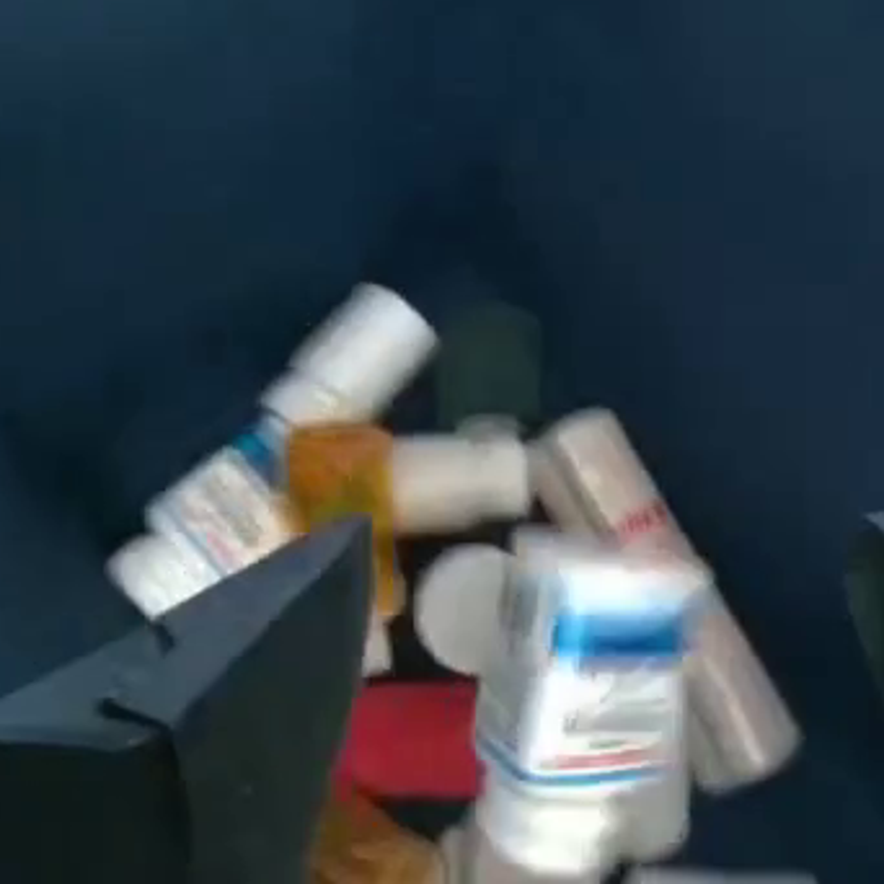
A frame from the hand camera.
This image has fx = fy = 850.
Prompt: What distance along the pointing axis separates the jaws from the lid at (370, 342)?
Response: roughly 260mm

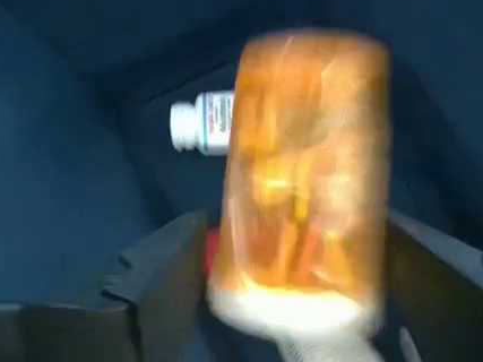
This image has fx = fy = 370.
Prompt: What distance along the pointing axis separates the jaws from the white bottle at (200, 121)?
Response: roughly 214mm

